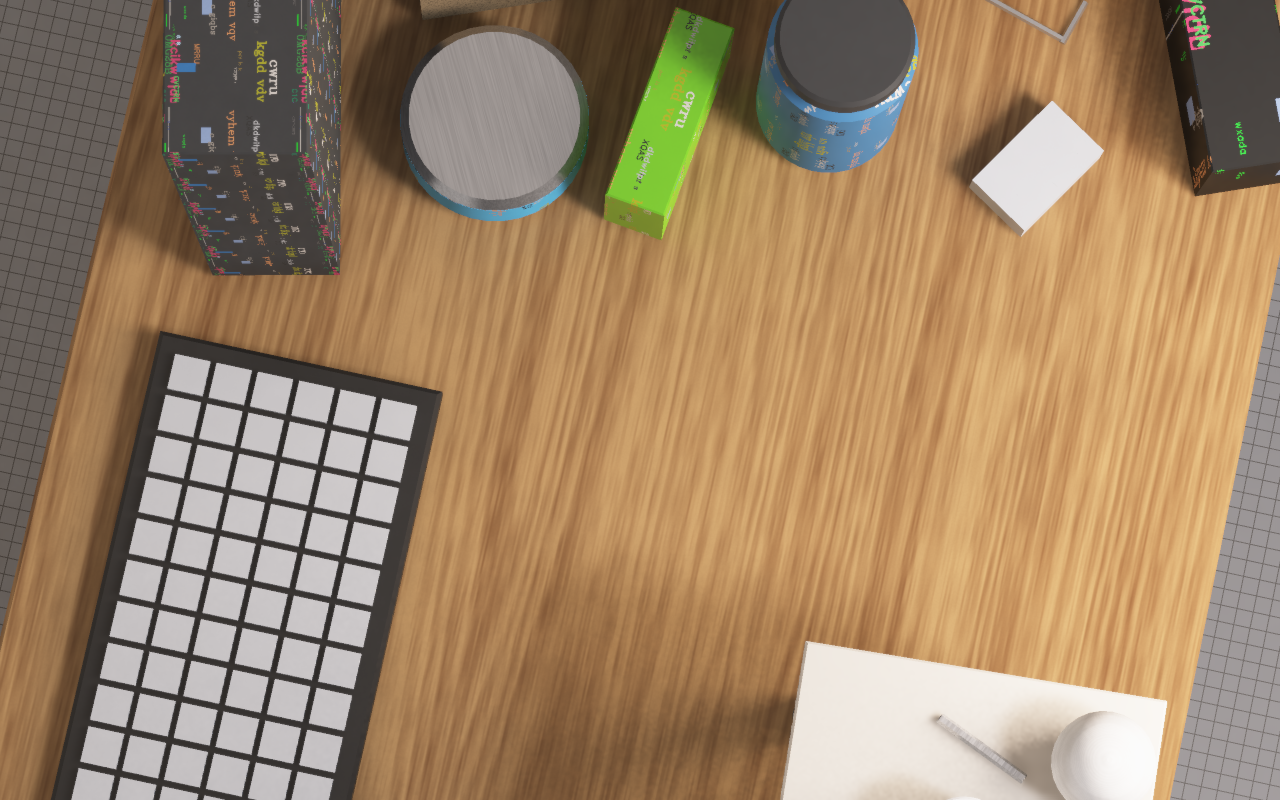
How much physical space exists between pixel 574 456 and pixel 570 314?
6.5 centimetres

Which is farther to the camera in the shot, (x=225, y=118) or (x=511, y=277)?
(x=511, y=277)

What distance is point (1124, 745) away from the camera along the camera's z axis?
1.91 meters

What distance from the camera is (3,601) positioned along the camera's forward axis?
2859mm

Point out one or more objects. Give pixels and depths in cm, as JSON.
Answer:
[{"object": "can", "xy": [494, 123], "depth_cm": 211.1}]

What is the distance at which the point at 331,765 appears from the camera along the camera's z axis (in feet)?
6.84

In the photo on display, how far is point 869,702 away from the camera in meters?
1.95

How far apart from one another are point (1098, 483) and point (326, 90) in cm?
39.9

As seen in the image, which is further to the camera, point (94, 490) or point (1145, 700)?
point (94, 490)

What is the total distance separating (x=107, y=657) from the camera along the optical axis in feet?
6.86

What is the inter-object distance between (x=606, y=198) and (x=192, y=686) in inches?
11.19

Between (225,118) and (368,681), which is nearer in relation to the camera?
(225,118)

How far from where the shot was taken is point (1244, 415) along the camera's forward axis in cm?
213.4

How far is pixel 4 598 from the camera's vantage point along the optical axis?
2.86 meters

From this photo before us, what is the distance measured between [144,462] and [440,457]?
0.436 ft

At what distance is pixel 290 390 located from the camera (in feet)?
6.93

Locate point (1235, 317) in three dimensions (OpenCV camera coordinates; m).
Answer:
(0.271, -0.038, 2.140)

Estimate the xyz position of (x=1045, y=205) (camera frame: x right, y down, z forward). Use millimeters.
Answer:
(183, -88, 2128)
